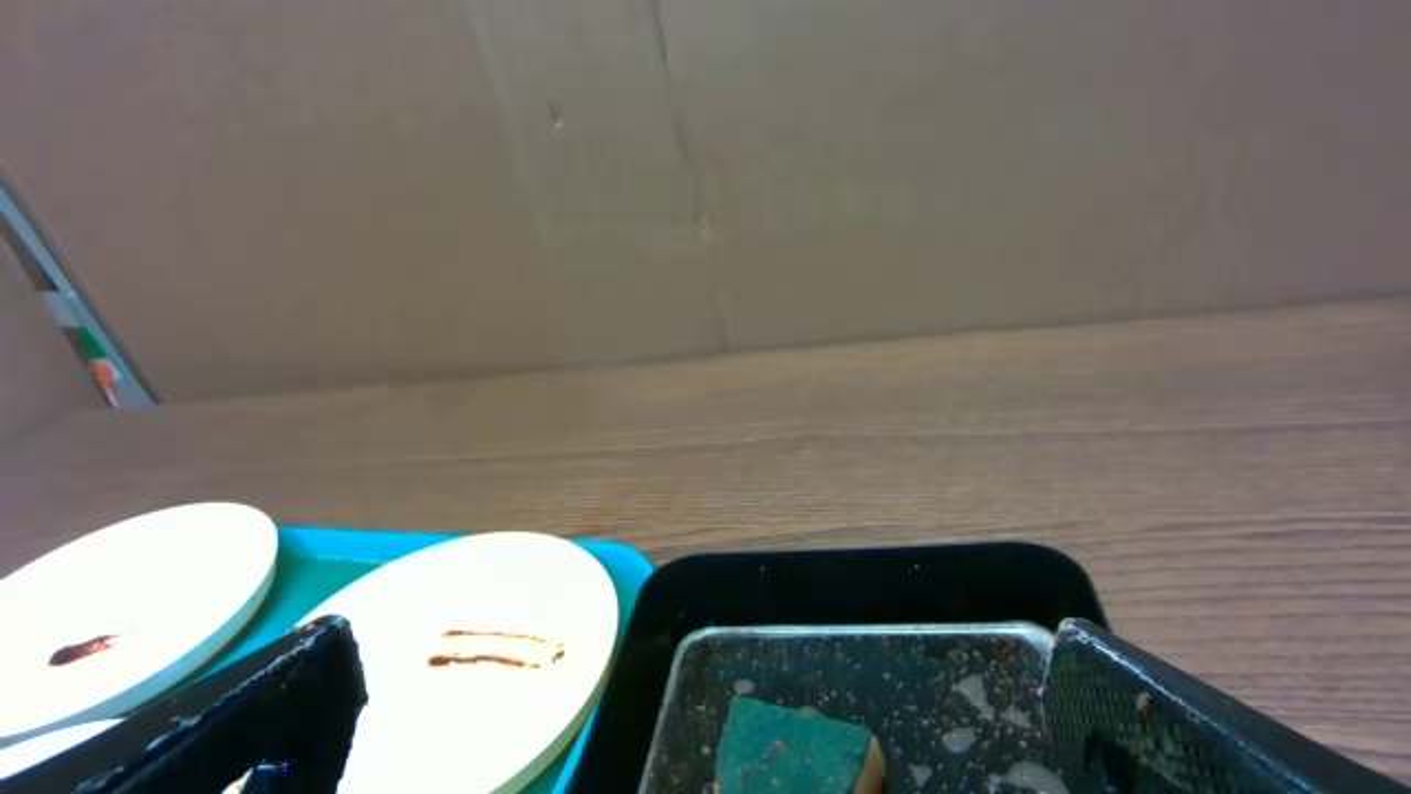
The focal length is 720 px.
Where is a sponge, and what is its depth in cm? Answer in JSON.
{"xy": [790, 750], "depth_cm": 25.0}
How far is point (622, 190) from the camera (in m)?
0.604
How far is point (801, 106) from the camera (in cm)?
53.9
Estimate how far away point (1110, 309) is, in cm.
56.1
